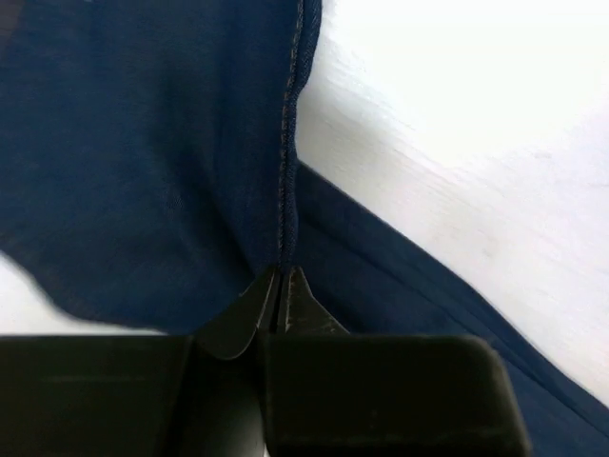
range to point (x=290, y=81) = 18.9 cm
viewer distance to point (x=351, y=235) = 22.4 cm
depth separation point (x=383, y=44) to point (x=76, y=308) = 6.8 cm
